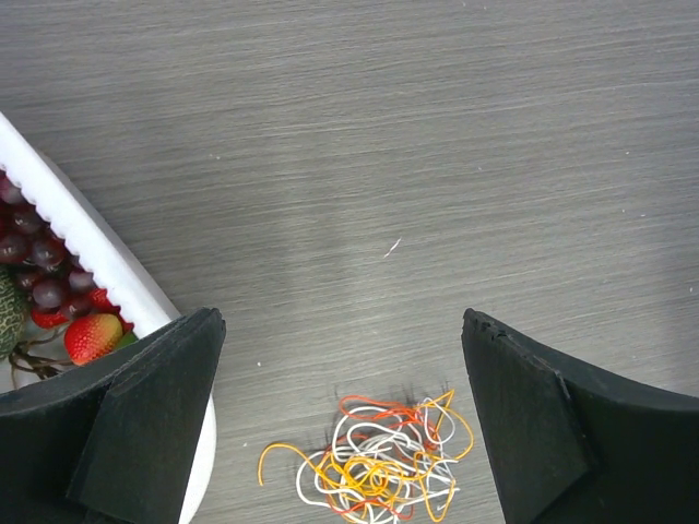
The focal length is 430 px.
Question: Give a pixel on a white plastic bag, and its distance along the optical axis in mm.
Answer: I'd need a view that shows the white plastic bag, and this one doesn't.

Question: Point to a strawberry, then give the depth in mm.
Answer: (93,336), 295mm

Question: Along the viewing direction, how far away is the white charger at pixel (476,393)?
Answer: This photo doesn't show any white charger.

